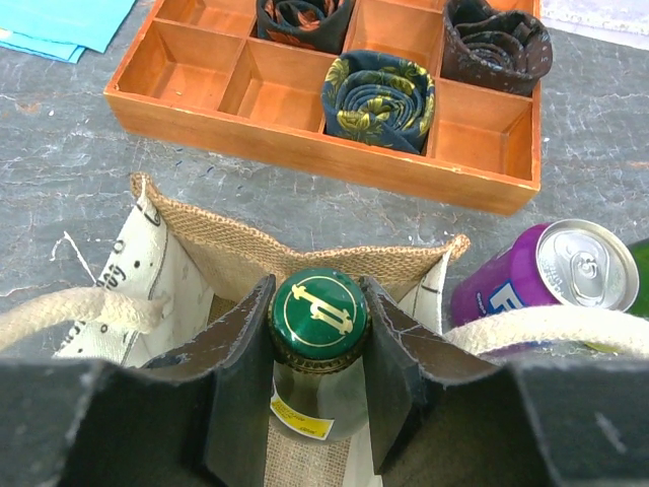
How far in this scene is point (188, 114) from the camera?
0.998 ft

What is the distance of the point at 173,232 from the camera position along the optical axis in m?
0.166

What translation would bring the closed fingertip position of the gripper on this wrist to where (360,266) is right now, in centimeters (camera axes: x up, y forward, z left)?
(0.8, 0.9, -1.6)

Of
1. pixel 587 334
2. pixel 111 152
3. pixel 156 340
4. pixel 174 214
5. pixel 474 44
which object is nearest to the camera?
pixel 587 334

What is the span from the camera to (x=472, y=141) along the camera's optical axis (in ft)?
1.203

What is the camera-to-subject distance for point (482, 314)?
25.0 cm

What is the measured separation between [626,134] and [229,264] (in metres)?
0.419

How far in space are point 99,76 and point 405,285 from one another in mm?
366

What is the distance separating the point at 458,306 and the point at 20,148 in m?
0.383

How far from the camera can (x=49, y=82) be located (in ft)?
1.192

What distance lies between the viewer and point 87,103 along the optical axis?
357 mm

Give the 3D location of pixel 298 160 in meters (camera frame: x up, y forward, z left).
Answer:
(0.070, 0.332, 0.021)

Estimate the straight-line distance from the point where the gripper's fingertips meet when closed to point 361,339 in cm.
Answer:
6.2

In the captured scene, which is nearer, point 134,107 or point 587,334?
point 587,334

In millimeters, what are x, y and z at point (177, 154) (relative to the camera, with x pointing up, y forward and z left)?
(78, 343, 127)

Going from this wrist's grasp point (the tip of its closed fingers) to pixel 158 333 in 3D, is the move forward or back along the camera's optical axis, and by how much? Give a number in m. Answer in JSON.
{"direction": "forward", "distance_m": 0.024}

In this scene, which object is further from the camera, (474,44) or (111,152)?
(474,44)

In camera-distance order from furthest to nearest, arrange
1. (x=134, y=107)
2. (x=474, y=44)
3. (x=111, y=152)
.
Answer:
1. (x=474, y=44)
2. (x=111, y=152)
3. (x=134, y=107)

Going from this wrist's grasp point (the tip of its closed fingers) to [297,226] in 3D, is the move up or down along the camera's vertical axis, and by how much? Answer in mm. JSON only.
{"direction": "up", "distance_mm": 32}

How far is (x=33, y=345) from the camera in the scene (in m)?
0.275

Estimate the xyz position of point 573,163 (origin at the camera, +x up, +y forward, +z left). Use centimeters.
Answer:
(7.6, 37.0, -23.5)

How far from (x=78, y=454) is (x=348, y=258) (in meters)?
0.129

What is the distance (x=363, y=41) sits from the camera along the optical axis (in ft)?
1.320

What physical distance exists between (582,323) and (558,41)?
0.432 metres

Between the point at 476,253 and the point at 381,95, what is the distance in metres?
0.154

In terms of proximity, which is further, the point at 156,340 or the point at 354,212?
the point at 354,212

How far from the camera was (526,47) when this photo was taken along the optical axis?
35.7 cm
